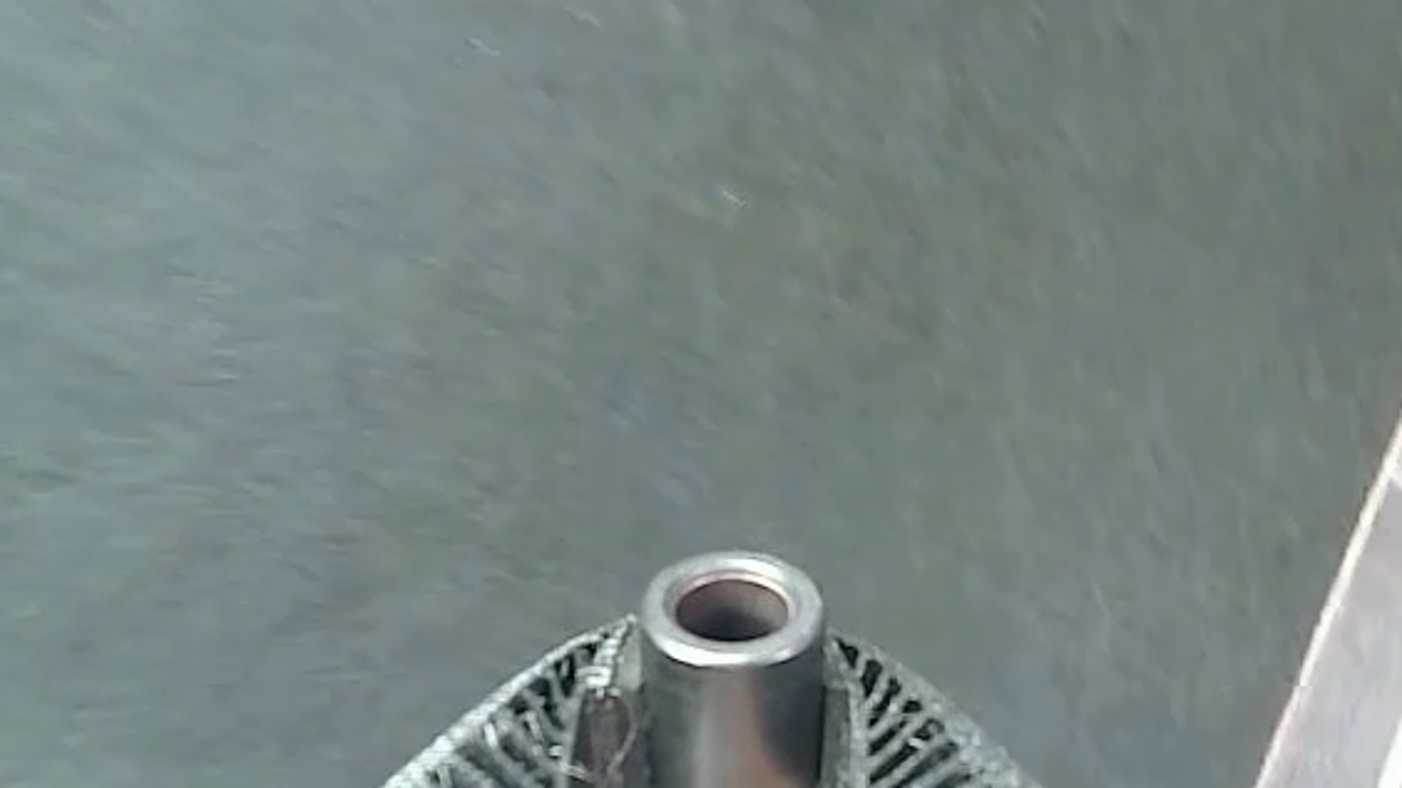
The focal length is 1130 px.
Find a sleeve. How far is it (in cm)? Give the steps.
Position in the image: (737, 749)
Edge pixels: (642, 733), (824, 733)
Apparent size = 824 - 642 = 182 px
Physical size ~ 1.9 cm
Distance from the camera = focal length * physical size / apparent size = 1130 * 1.9 / 182 = 11.8 cm
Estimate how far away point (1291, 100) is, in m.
0.252
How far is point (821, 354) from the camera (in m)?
0.205
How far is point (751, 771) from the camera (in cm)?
11.9
